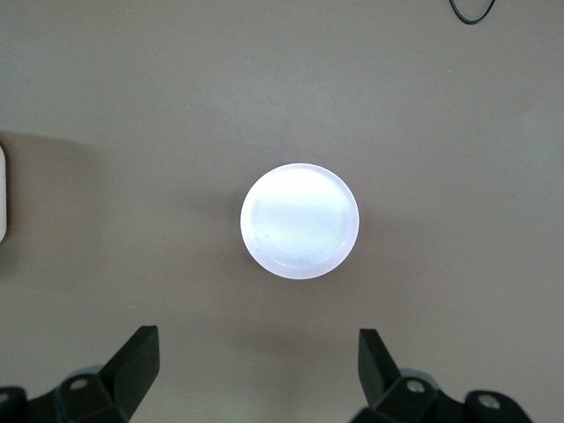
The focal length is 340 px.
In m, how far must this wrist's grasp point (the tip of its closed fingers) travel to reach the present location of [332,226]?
0.396

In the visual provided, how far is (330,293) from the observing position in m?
0.573

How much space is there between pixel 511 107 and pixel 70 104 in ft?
2.235

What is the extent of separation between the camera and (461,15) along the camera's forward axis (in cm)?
49.4

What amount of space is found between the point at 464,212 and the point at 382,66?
0.265 metres

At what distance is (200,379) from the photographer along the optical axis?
0.606m

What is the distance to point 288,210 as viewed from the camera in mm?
545

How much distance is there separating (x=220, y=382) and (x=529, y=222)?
0.587 meters

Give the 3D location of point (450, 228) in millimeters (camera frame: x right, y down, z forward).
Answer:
(270, 25, 550)

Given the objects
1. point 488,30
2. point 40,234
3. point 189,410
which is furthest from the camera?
point 189,410

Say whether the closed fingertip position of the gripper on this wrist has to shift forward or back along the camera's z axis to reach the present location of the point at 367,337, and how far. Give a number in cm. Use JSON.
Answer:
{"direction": "back", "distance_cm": 2.6}

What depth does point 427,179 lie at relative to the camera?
0.537m

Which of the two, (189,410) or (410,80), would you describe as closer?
(410,80)

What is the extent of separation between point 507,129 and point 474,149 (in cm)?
5.7

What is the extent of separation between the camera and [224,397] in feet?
2.005

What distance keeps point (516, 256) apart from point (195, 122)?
1.846 ft

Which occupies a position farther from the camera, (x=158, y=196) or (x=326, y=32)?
(x=158, y=196)

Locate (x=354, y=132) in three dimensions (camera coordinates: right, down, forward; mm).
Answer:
(109, -124, 527)

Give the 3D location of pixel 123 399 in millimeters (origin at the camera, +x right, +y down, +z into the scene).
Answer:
(-56, 65, 118)

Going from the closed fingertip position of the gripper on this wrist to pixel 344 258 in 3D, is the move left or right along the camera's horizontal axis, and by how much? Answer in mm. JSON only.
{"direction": "right", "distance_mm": 107}

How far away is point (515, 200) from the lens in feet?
1.770

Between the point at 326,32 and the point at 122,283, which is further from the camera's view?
the point at 122,283

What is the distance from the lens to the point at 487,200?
0.541 metres

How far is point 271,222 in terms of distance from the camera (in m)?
0.549

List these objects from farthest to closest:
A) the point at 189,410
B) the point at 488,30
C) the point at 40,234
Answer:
1. the point at 189,410
2. the point at 40,234
3. the point at 488,30

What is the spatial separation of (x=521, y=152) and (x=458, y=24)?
0.716ft

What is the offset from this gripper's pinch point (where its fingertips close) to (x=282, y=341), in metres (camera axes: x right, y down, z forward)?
(0.008, 0.163, 0.426)
